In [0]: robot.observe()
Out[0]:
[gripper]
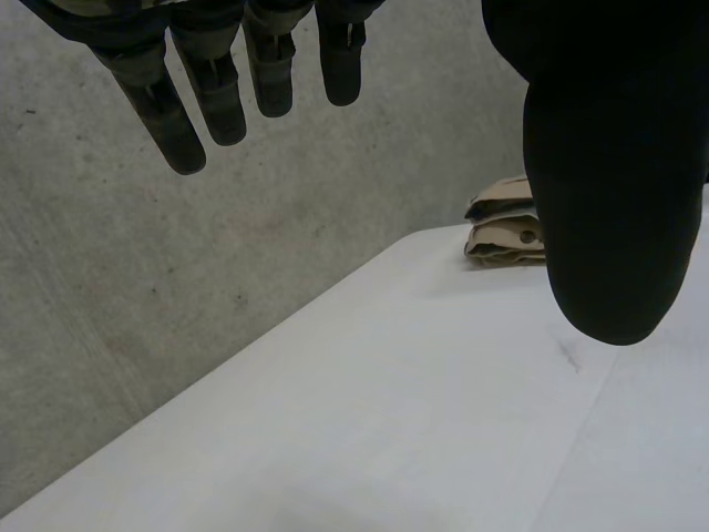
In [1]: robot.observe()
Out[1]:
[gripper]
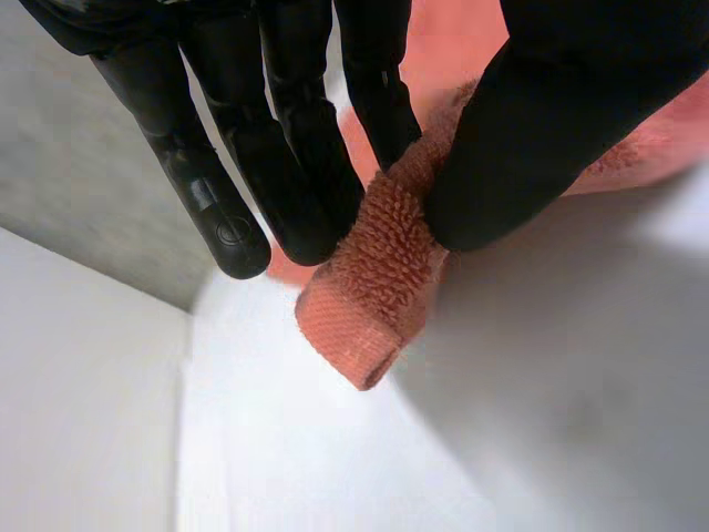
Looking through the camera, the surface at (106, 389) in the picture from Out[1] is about 413 mm away.
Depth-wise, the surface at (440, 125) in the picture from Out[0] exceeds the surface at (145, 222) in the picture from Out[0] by 473 mm.
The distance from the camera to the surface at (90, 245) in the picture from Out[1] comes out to 600 mm.
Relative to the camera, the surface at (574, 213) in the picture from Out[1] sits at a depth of 173 mm.
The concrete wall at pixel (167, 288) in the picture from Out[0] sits 647 mm from the camera.
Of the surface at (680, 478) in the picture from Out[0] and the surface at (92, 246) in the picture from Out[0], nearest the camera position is the surface at (680, 478) in the picture from Out[0].
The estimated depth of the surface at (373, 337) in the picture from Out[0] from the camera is 553 mm.
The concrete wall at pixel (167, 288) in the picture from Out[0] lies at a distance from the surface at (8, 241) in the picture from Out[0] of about 198 mm.
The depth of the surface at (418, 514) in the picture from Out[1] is 162 mm.
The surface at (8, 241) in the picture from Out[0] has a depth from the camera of 525 mm.
